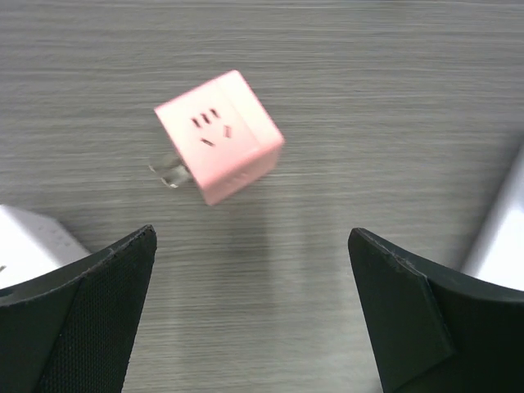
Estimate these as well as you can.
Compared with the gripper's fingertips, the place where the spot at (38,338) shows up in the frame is lower.
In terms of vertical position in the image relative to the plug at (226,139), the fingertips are further down.
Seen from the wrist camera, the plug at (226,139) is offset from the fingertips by 1.8 centimeters to the left.
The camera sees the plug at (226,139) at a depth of 19.3 centimeters.
